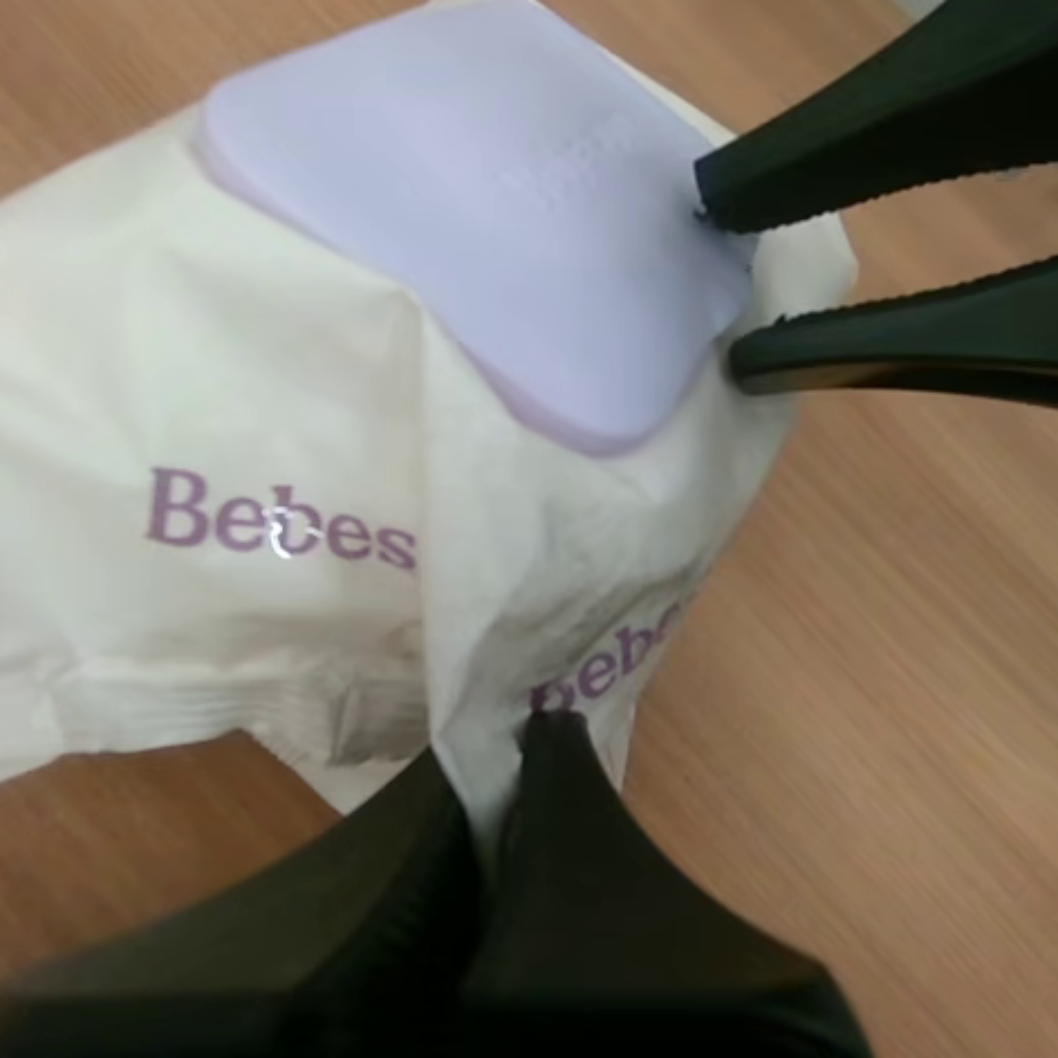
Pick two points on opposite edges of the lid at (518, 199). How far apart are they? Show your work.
Physical size ~ 7.8 cm
Opposite edges: (320, 45), (709, 348)
Size in the image = sqrt((709 - 320)**2 + (348 - 45)**2) = 493 px
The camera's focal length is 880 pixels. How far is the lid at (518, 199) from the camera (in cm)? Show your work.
Distance = focal length * physical size / size in the image = 880 * 7.8 / 493 = 13.9 cm
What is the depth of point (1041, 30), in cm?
10.7
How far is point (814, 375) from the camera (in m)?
0.13
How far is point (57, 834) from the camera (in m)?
0.12
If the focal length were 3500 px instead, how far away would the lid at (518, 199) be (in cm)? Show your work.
Distance = focal length * physical size / size in the image = 3500 * 7.8 / 493 = 55.4 cm
